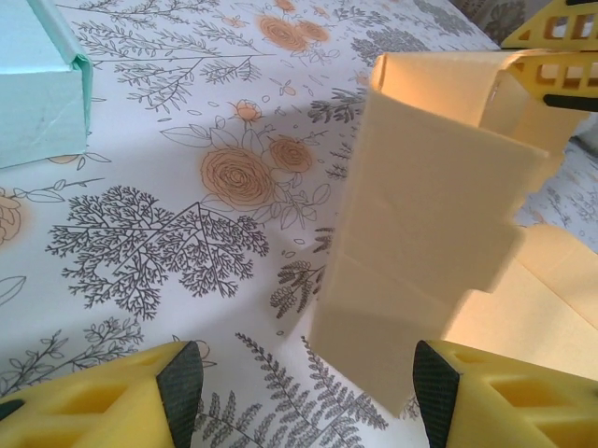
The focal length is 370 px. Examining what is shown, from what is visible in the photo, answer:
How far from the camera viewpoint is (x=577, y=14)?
16.5 cm

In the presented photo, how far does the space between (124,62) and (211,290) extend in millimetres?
143

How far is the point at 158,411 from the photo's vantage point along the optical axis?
0.069 m

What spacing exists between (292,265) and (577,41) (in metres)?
0.169

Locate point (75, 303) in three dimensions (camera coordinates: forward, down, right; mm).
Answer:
(124, 27, -78)

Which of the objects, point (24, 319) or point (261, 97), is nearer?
point (24, 319)

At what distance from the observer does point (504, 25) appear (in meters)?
0.643

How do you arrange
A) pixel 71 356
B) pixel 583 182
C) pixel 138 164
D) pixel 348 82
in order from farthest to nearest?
pixel 583 182, pixel 348 82, pixel 138 164, pixel 71 356

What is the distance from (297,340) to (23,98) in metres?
0.134

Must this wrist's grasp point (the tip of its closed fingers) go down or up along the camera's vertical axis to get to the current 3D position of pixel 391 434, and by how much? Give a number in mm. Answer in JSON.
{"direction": "down", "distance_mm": 51}

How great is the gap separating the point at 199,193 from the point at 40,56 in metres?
0.077

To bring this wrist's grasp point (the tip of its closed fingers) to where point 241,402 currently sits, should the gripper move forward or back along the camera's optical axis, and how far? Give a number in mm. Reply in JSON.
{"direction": "forward", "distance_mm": 36}

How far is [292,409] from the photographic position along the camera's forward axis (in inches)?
5.35

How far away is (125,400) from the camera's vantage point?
0.063m

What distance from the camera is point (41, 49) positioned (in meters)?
0.125

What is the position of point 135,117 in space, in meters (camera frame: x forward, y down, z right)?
(0.183, -0.054, -0.084)

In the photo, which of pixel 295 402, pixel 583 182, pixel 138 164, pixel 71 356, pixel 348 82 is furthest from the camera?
pixel 583 182

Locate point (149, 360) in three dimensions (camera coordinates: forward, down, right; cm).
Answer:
(8.0, 3.0, -3.4)

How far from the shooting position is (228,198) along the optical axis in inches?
7.05

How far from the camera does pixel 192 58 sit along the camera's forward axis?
0.752 feet

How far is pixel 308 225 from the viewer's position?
19.2 centimetres

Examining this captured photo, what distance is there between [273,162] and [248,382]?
0.389 feet

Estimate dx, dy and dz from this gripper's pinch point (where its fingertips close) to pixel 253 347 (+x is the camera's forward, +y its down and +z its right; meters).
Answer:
(0.049, 0.014, -0.021)

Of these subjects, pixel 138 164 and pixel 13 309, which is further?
pixel 138 164

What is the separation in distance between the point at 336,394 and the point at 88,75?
156 mm

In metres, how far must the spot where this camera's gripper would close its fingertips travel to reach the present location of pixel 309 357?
0.061
